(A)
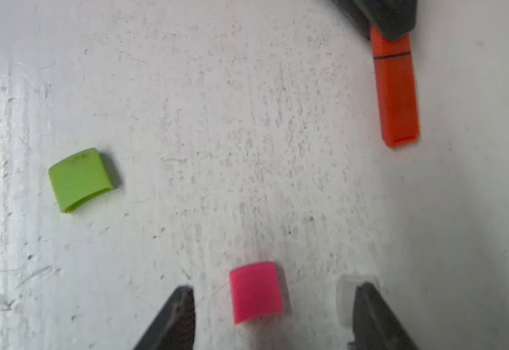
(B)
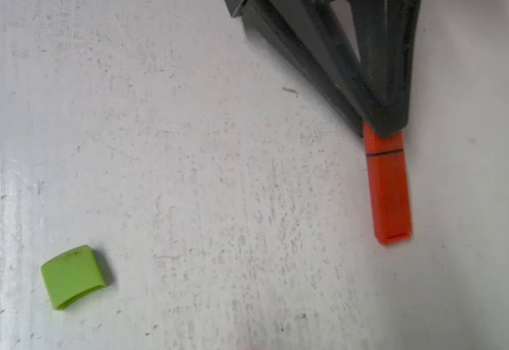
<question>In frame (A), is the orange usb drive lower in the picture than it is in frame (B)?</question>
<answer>No.</answer>
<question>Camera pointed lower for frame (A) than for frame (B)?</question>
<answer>Yes.</answer>
